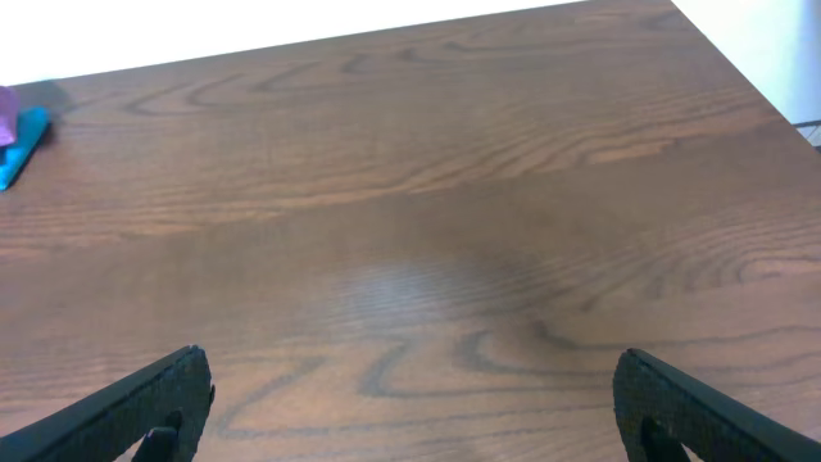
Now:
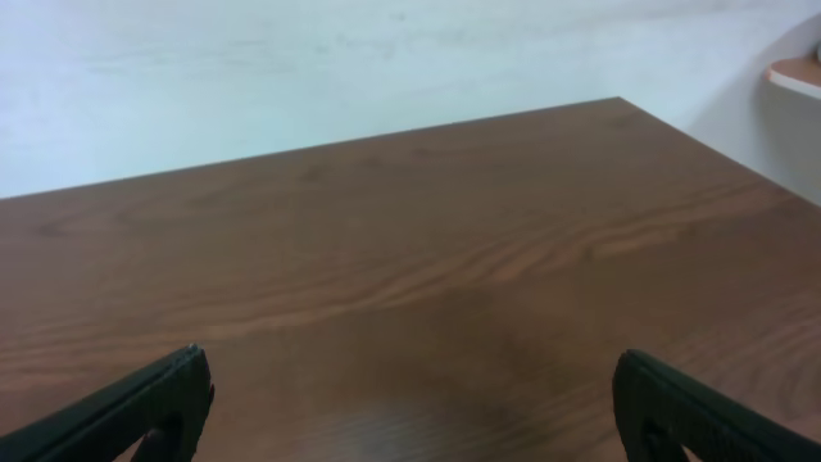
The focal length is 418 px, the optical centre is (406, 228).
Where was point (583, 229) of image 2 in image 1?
[583, 136]
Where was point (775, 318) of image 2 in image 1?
[711, 224]
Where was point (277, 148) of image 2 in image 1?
[318, 33]
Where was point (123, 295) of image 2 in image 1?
[210, 170]
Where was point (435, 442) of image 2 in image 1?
[443, 289]
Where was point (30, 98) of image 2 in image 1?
out of view
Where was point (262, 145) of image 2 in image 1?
[304, 30]
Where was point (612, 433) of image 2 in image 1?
[564, 292]
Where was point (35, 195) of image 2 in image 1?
[111, 72]
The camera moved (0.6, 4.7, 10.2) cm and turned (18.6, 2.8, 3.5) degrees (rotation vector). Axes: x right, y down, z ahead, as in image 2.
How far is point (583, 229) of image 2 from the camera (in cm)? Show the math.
Same point in image 1: (583, 136)
Lens distortion: small
Without the rotation = (583, 136) rotated by (-18.6, -2.8, -3.5) degrees = (554, 264)
Parallax in y = 264 − 229 = 35 px
Pixels from centre = 264 − 228 = 36 px
Depth = (focal length × move down − pixels from centre × move ahead) / parallax = (418 × 4.7 − 36 × 10.2) / 35 = (1964.6 − 367.2) / 35 = 1597.4 / 35 = 45.6 cm
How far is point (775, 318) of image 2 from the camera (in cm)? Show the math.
Same point in image 1: (711, 224)
Lens distortion: small
Without the rotation = (711, 224) rotated by (-18.6, -2.8, -3.5) degrees = (696, 343)
Parallax in x = 696 − 775 = -79 px
Pixels from centre = 696 − 406 = 290 px
Depth = (focal length × move right − pixels from centre × move ahead) / parallax = (418 × 0.6 − 290 × 10.2) / (-79) = (250.8 − 2958) / (-79) = -2707.2 / (-79) = 34.3 cm
